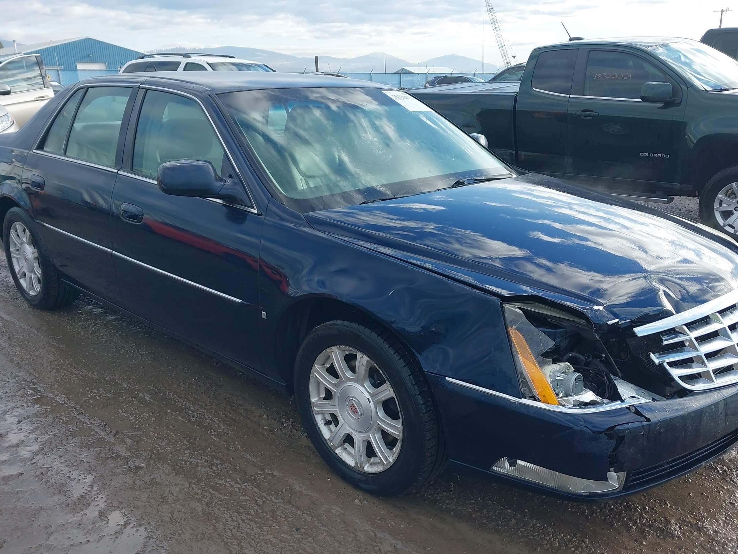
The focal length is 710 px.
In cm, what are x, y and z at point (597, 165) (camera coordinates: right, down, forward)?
(237, -116, 729)

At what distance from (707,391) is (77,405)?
308 centimetres

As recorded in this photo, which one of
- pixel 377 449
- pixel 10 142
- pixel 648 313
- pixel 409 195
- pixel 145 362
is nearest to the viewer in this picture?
pixel 648 313

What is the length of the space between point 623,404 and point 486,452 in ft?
1.66

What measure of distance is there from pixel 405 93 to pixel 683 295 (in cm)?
256

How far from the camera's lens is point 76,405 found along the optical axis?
3.83 m

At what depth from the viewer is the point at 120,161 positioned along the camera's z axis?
409cm

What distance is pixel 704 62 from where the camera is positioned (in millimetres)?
7143

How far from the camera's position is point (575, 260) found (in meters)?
2.70

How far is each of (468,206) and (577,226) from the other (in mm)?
501

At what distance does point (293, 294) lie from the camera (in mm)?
3037

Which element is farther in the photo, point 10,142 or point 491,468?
point 10,142

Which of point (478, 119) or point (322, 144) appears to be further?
point (478, 119)

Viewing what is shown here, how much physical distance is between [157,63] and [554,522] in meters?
12.7

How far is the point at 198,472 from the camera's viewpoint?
3183 millimetres

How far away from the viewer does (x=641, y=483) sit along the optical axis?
8.02 ft

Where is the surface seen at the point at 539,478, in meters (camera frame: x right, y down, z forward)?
(0.59, 0.70, 2.46)

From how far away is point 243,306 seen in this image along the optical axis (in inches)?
131

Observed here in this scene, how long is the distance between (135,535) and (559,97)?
6.29 m

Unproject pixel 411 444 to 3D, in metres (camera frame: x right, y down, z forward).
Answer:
(0.16, 0.63, 2.68)

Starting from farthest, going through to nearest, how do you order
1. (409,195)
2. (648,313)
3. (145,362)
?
(145,362) → (409,195) → (648,313)

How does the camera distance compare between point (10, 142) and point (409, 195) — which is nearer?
point (409, 195)

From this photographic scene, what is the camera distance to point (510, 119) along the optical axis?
784cm
